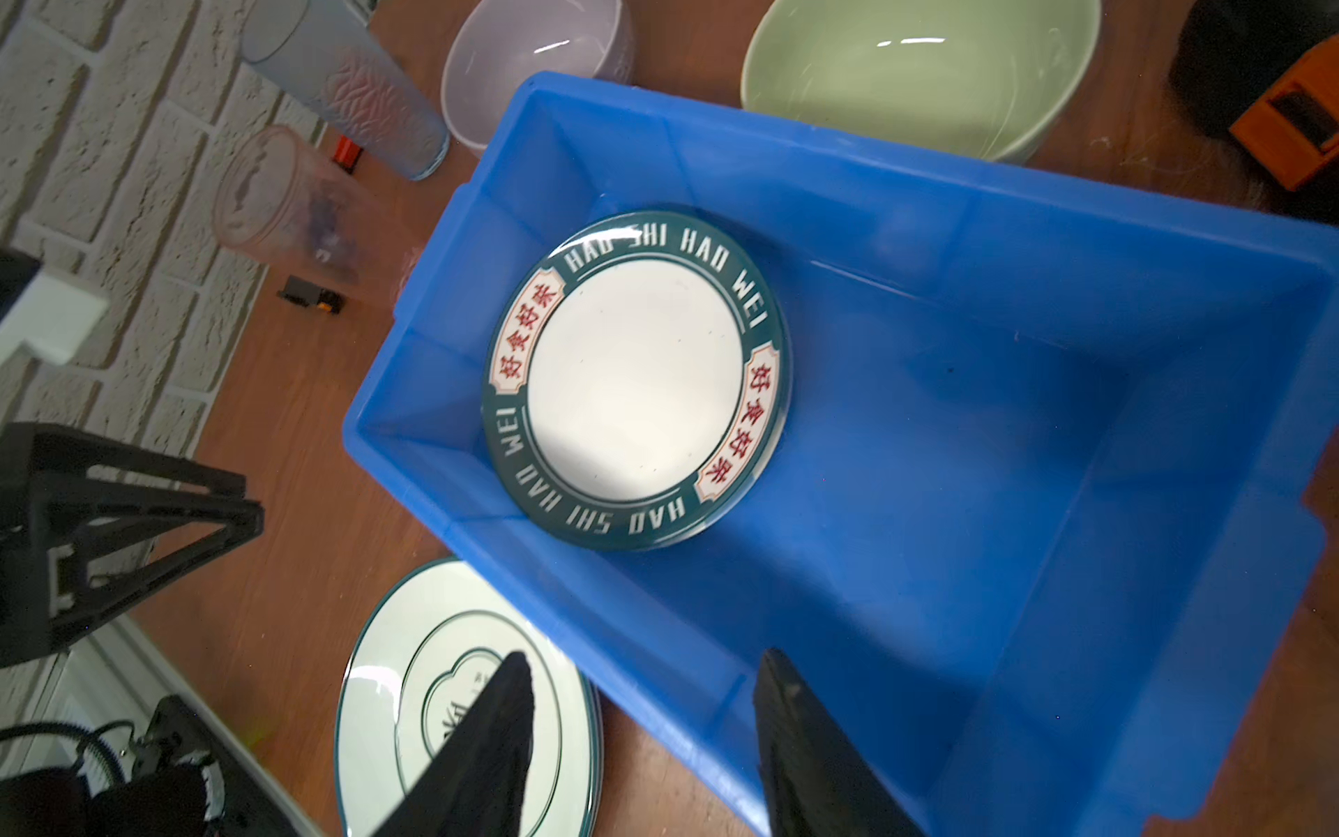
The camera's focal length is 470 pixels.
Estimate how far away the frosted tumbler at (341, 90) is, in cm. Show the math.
Actual size: about 7.0 cm
Edge pixels: (322, 117), (376, 43)
Apparent size = sqrt((376 - 322)^2 + (117 - 43)^2) = 92 px
Distance from the camera = focal length * actual size / apparent size = 470 * 7.0 / 92 = 35.8 cm
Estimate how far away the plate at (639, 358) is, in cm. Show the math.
Actual size: about 19.7 cm
Edge pixels: (636, 213), (636, 549)
Apparent size = 549 - 213 = 336 px
Distance from the camera = focal length * actual size / apparent size = 470 * 19.7 / 336 = 27.6 cm
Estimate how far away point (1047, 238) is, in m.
0.18
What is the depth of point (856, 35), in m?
0.28
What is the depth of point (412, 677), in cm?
32.8
